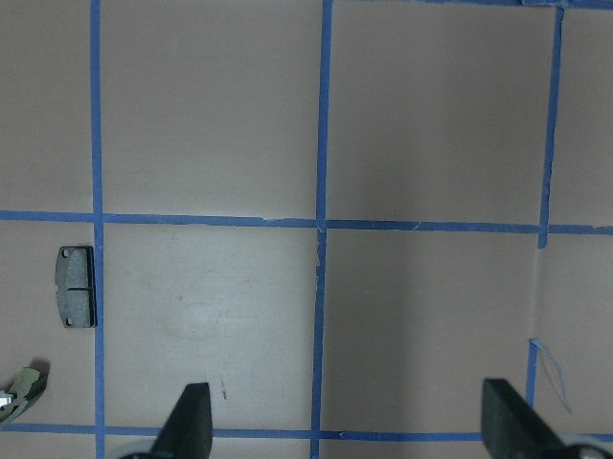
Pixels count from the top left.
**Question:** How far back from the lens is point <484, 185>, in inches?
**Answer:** 18.9 inches, roughly.

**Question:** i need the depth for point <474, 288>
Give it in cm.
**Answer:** I'd say 48.9 centimeters.

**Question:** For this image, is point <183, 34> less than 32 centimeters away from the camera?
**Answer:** no

